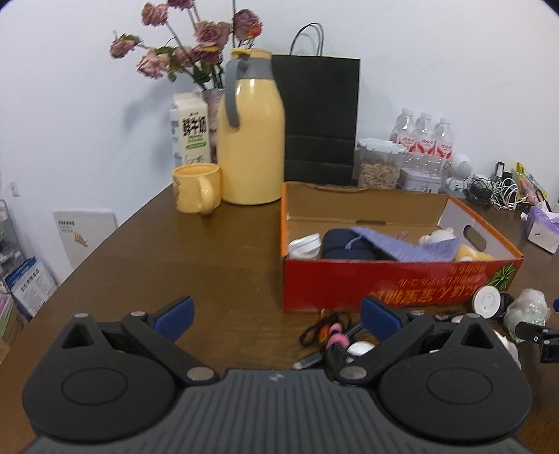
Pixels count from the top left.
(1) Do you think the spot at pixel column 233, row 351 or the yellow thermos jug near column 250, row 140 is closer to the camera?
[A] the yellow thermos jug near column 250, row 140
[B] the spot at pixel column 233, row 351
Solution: [B] the spot at pixel column 233, row 351
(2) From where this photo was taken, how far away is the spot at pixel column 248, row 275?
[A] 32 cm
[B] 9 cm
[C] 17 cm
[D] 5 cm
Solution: [A] 32 cm
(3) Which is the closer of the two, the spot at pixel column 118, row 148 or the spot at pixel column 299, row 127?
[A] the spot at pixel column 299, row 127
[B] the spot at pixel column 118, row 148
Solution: [A] the spot at pixel column 299, row 127
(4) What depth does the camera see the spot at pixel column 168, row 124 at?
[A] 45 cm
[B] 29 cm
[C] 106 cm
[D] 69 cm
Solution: [D] 69 cm
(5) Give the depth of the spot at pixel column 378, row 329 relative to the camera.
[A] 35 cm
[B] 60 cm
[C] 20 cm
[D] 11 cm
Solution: [D] 11 cm
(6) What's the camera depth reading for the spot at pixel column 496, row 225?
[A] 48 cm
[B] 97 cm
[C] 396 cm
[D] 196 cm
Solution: [A] 48 cm
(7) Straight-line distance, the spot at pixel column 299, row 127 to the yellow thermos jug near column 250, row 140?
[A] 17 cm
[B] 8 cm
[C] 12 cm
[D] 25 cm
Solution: [A] 17 cm
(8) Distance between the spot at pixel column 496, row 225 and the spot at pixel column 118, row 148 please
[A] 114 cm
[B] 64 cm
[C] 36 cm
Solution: [A] 114 cm
